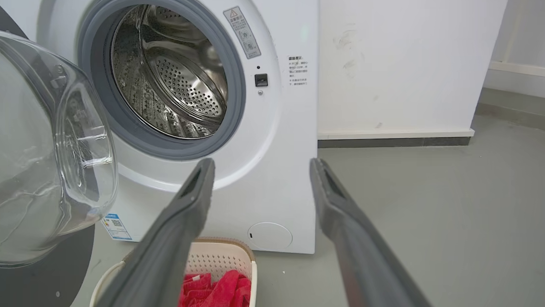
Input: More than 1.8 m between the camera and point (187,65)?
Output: no
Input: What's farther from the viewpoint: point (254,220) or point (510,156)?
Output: point (510,156)
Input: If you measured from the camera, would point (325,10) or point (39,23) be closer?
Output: point (39,23)
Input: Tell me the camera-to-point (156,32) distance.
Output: around 0.748 m
